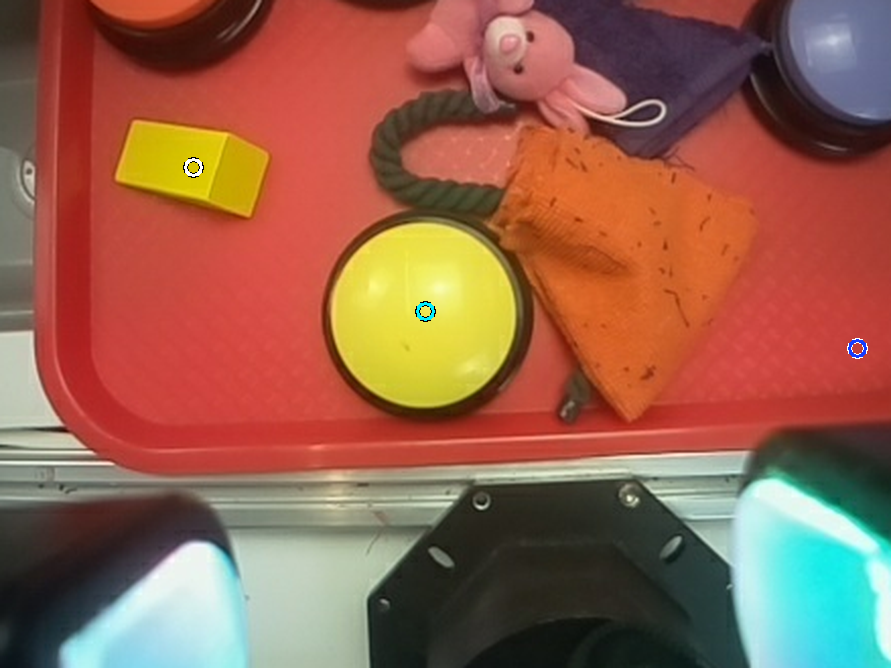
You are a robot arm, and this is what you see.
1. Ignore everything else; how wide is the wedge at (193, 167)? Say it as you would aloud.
thirty-one millimetres
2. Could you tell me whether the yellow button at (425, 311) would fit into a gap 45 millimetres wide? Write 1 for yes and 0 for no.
0
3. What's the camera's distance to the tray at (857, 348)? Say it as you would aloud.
two hundred ninety-five millimetres
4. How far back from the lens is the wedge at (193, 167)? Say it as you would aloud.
two hundred seventy millimetres
